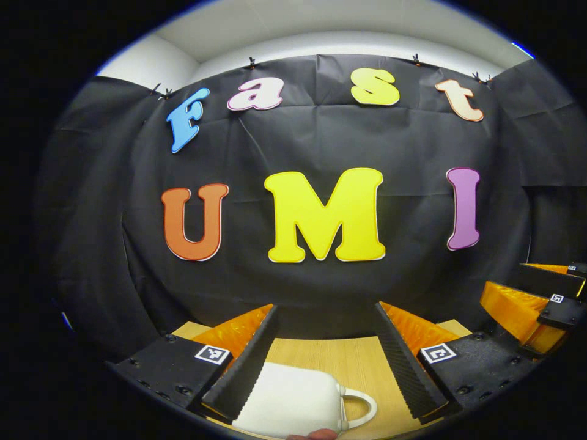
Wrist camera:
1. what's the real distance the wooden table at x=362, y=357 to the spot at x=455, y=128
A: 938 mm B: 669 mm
A: 938 mm
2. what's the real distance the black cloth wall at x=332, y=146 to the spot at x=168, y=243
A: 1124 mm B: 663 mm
B: 663 mm
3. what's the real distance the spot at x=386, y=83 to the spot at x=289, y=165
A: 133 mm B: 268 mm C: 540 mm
C: 540 mm
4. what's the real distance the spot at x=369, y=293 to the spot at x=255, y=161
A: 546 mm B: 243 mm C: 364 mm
A: 546 mm
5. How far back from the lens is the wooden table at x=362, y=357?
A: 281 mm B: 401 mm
B: 401 mm
